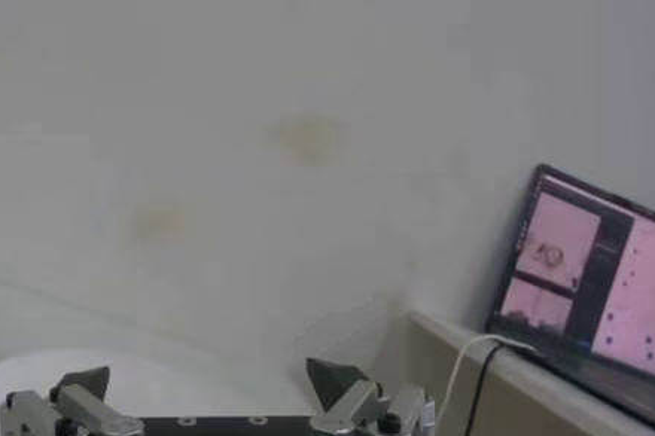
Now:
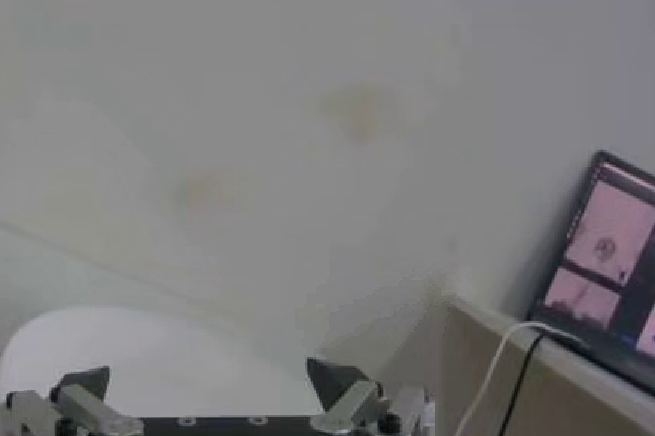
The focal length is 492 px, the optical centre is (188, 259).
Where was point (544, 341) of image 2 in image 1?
[499, 353]
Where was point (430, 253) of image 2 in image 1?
[389, 271]
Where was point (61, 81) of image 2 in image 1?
[14, 125]
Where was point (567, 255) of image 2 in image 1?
[519, 265]
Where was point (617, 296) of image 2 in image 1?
[569, 302]
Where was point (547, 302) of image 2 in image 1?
[503, 313]
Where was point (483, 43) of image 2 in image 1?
[421, 69]
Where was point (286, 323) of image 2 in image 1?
[253, 349]
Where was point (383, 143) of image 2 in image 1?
[334, 168]
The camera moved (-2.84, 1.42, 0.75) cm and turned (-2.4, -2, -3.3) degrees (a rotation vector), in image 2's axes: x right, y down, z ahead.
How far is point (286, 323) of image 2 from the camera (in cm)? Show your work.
In image 1: (253, 349)
Lens distortion: small
Without the rotation = (253, 349) rotated by (2.4, 2, 3.3) degrees = (265, 332)
Shift in x = 265 − 286 = -21 px
Pixels from centre = 265 − 188 = 77 px
Depth = (focal length × move right − pixels from centre × move ahead) ÷ shift = (492 × (-2.84) − 77 × 0.75) ÷ (-21) = (-1397.28 − 57.75) ÷ (-21) = -1455.03 ÷ (-21) = 69.3 cm
